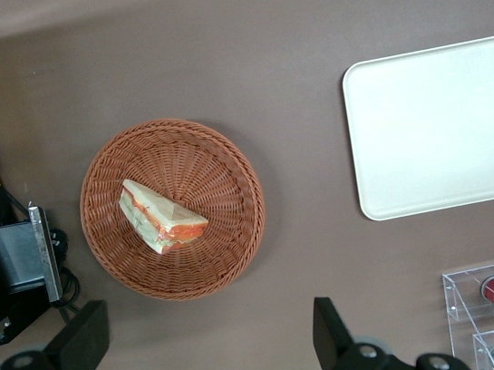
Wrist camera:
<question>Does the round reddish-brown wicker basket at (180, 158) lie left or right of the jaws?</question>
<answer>Left</answer>
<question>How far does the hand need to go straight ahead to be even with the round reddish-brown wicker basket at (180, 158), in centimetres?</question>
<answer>About 42.4cm</answer>
